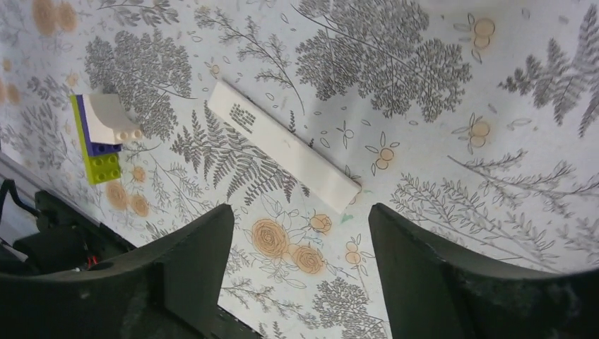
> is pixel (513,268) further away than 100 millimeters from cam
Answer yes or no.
no
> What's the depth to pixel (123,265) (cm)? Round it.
7
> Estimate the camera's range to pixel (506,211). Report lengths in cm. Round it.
20
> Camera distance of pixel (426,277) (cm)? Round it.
8
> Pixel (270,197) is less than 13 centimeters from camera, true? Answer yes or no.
no
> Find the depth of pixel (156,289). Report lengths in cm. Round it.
7
